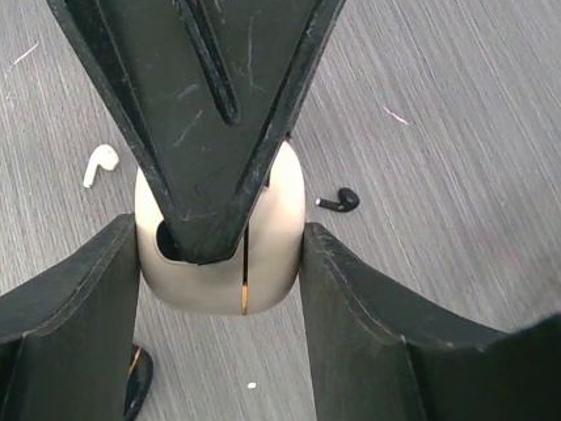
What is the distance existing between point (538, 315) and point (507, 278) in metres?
0.035

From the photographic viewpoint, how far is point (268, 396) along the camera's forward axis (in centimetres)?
34.0

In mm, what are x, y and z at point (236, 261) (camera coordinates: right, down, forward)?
(-11, 13, 130)

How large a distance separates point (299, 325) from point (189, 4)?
11.43 inches

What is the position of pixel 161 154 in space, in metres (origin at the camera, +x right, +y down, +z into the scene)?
(-0.026, -0.013, 0.112)

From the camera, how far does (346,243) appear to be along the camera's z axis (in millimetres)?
385

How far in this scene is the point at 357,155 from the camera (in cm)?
40.8

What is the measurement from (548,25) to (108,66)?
1.732 feet

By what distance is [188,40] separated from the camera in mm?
102

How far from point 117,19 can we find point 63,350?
0.217 feet

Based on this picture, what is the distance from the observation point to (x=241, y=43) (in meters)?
0.102

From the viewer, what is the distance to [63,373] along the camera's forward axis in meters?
0.074

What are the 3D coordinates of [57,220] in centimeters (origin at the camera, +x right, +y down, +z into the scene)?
(-14.7, 0.7, 32.6)

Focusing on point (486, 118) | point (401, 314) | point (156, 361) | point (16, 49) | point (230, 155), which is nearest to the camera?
point (401, 314)

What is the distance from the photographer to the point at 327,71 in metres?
0.420

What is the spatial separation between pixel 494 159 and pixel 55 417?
43.6cm

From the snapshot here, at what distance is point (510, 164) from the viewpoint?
0.450 meters

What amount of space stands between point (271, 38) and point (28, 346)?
0.071 metres

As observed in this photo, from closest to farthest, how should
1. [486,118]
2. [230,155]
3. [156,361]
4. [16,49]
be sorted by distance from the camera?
[230,155] → [156,361] → [16,49] → [486,118]

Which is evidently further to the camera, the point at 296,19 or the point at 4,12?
the point at 4,12

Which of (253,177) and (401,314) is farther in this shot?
(253,177)

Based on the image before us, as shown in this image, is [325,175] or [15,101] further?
[325,175]

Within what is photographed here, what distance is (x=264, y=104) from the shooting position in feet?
0.351
